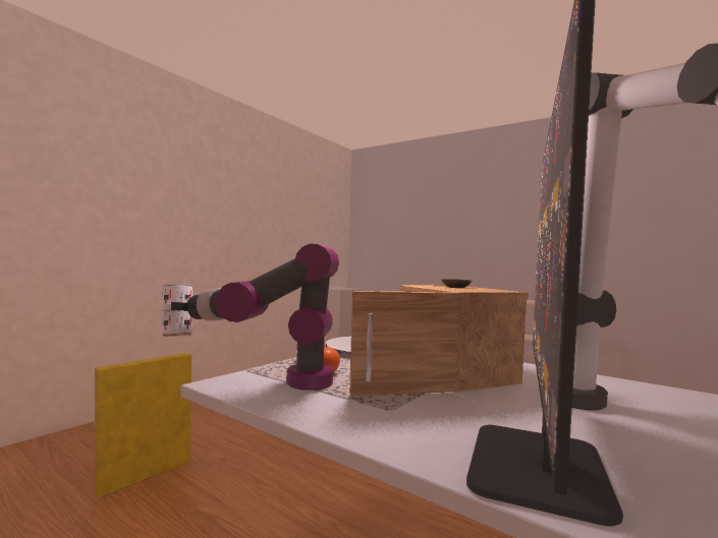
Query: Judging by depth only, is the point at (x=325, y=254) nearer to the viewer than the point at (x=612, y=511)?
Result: no
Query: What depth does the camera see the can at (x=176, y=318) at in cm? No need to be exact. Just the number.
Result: 92
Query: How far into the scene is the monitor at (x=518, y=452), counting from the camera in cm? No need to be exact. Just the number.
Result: 58
